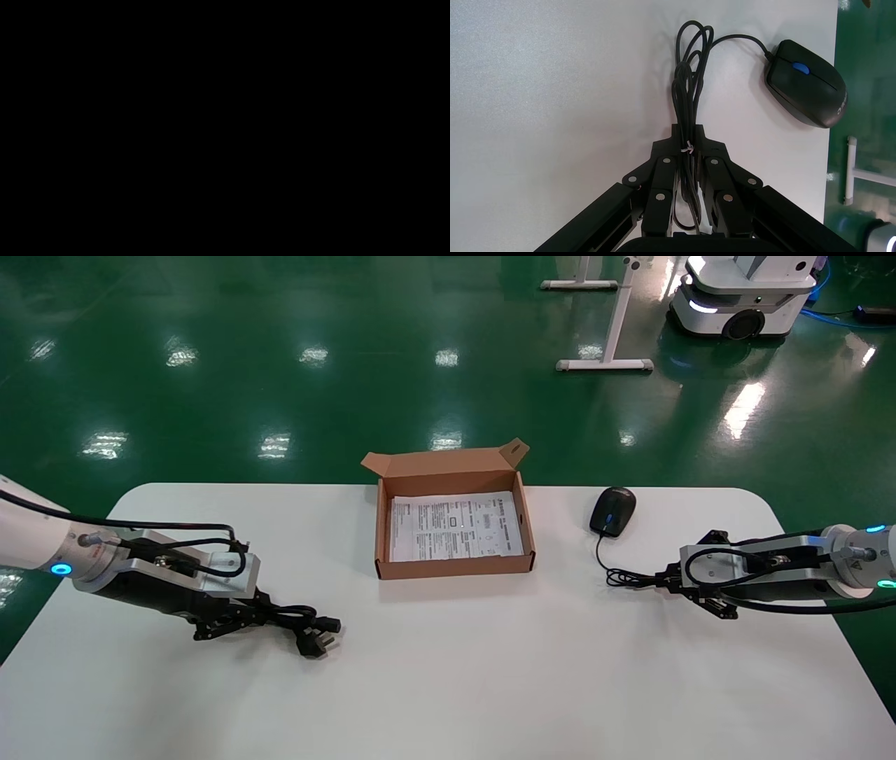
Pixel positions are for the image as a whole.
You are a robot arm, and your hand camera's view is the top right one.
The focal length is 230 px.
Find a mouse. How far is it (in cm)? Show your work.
Location: (808, 84)
Endpoints: (789, 111), (824, 59)
Size in pixels = √((824 − 789)² + (111 − 59)²) = 63 px
Actual size ≈ 6.1 cm
Depth = focal length × actual size / size in pixels = 230 × 6.1 / 63 = 22.3 cm
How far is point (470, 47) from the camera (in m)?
0.132
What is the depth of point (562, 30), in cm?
14.8
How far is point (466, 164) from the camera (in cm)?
13.8
